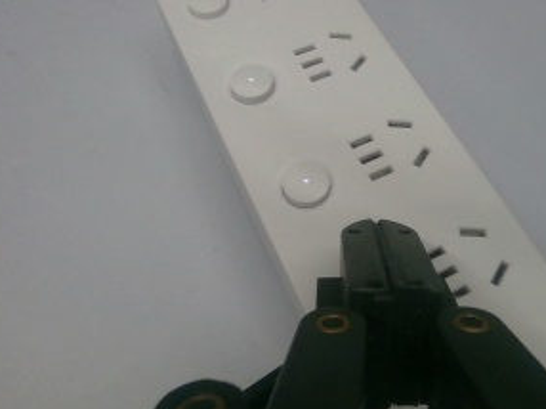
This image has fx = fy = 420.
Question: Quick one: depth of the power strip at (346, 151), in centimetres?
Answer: 13.2 centimetres

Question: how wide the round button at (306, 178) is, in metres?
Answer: 0.015 metres

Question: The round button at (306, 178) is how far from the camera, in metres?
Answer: 0.126 metres

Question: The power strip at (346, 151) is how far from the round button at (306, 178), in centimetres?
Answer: 1.6 centimetres

